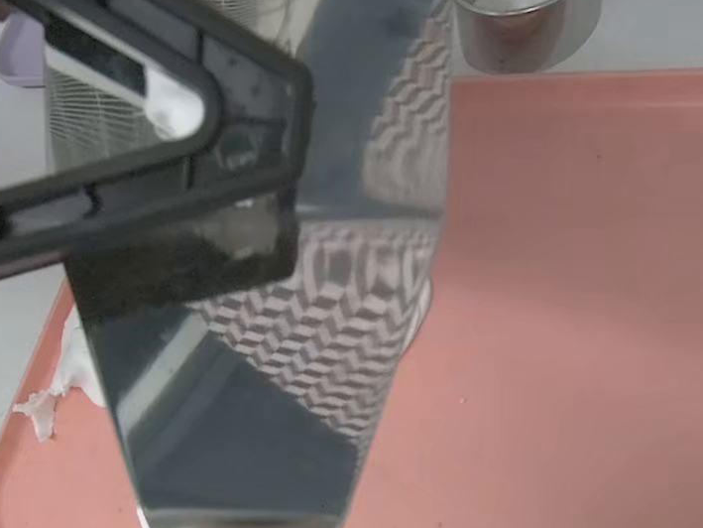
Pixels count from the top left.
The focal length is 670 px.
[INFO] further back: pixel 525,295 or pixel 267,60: Pixel 525,295.
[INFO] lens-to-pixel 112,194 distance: 0.079 m.
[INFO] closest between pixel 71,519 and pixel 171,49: Pixel 171,49.
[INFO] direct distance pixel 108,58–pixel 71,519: 0.261 m.
